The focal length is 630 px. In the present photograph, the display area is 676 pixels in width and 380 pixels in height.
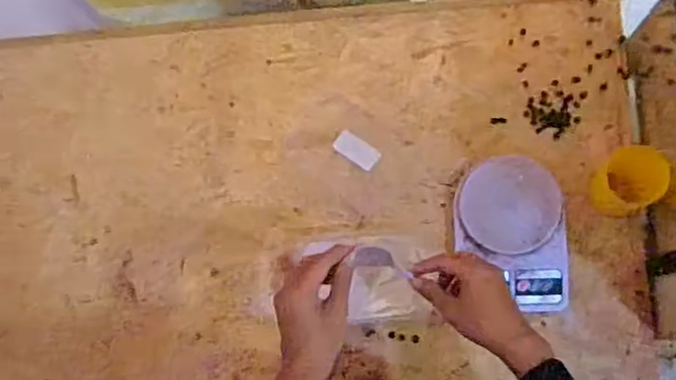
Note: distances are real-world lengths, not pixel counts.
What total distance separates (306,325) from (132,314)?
37.8 centimetres

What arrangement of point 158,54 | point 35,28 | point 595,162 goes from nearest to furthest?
point 595,162 < point 158,54 < point 35,28

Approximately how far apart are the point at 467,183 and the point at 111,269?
19.56 inches

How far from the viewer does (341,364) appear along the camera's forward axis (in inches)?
31.19

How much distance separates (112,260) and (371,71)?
17.40 inches

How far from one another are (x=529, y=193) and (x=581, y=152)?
0.312 feet

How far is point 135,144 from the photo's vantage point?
898 mm

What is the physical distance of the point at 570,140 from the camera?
83.1cm

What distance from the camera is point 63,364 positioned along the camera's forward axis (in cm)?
85.3

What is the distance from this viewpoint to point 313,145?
2.843 ft

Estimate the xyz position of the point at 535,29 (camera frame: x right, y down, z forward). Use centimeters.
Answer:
(26.8, -21.3, 87.7)

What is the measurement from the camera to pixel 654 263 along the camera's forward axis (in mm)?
810

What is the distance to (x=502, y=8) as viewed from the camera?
0.889 meters

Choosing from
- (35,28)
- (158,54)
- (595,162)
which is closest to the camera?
(595,162)

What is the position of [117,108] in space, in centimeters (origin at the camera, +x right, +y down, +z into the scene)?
(-31.6, -11.3, 91.7)

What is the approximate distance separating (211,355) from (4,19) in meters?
0.897

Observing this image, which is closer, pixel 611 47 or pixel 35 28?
pixel 611 47

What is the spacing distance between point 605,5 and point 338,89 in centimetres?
37.5

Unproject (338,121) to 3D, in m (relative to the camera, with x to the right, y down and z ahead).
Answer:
(0.001, -0.091, 0.871)

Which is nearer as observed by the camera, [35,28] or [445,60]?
[445,60]

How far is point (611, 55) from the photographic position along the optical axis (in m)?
0.854

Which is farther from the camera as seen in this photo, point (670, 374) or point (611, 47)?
point (670, 374)

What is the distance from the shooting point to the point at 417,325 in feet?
2.621
